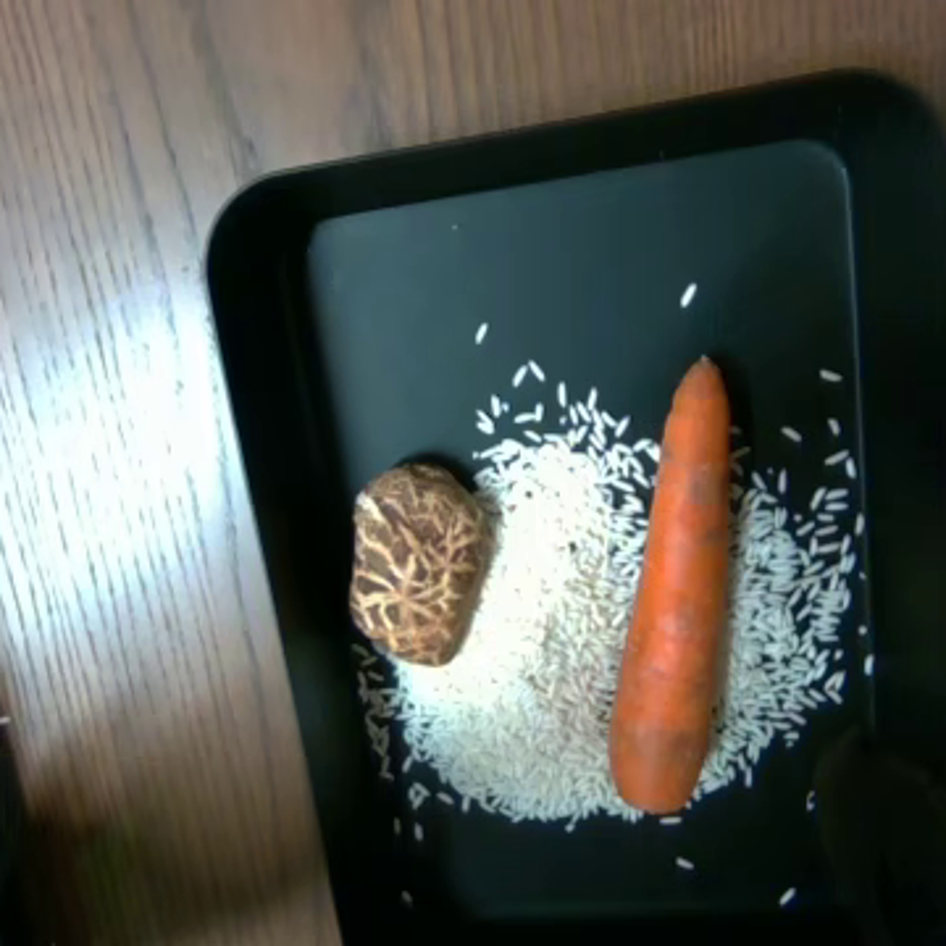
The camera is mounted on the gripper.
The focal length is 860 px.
**Question:** Quick check: width of the carrot?
**Answer:** About 24 millimetres, judging by the image.

**Question:** The carrot: how long?
**Answer:** Best guess, 132 millimetres.

